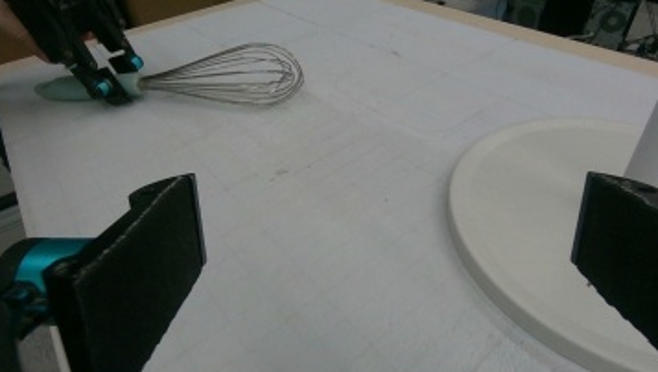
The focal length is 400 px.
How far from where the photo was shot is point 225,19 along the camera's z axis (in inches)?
23.07

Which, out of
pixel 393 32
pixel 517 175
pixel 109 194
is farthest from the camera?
pixel 393 32

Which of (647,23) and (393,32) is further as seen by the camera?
(647,23)

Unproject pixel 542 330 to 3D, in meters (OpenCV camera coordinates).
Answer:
(0.100, 0.067, 0.184)

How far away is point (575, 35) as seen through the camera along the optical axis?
1.59 metres

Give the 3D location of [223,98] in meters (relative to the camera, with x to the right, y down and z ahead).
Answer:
(-0.103, -0.087, 0.398)

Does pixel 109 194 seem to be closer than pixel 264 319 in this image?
No

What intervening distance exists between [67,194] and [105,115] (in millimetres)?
120

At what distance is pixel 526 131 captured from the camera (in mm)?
297

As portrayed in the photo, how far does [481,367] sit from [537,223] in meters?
0.09

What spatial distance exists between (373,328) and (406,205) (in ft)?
0.30

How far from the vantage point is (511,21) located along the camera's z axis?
5.142ft

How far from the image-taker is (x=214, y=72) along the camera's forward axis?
0.45 metres

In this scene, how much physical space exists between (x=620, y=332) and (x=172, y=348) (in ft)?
0.69

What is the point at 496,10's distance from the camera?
2.30 m

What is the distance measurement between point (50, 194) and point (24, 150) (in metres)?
0.09

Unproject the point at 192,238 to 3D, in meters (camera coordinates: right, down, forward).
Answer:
(-0.029, 0.011, 0.087)

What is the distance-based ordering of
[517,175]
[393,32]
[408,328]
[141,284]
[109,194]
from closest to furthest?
[141,284], [408,328], [517,175], [109,194], [393,32]

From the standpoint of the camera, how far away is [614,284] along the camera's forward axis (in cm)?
8.1

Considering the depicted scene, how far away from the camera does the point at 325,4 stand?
1.991 feet

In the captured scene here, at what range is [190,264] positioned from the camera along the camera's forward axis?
8.7 cm

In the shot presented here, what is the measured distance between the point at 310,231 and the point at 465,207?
3.80 inches

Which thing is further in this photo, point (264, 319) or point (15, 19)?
point (15, 19)
